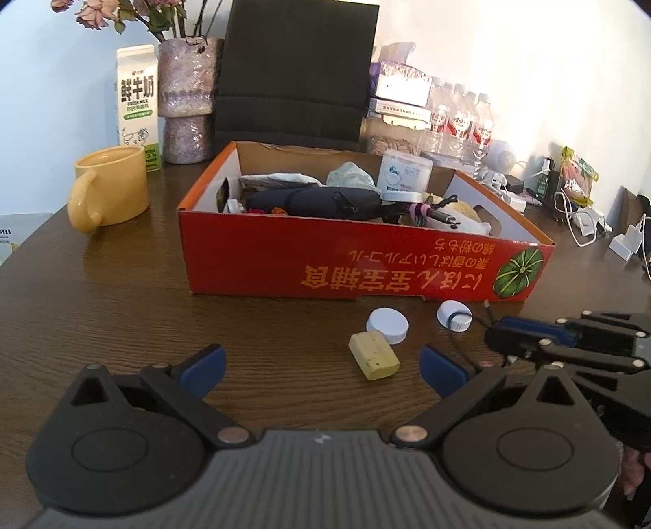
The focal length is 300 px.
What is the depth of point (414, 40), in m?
0.488
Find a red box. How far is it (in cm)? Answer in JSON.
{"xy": [281, 256], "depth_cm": 21.0}
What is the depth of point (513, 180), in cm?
65.0
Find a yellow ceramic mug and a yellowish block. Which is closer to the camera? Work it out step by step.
Yellow ceramic mug: pixel (109, 188), depth ≈ 27.2 cm
Yellowish block: pixel (376, 359), depth ≈ 18.2 cm
Depths: 18.2 < 27.2
Closer to the camera: yellowish block
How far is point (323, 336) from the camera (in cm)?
21.0
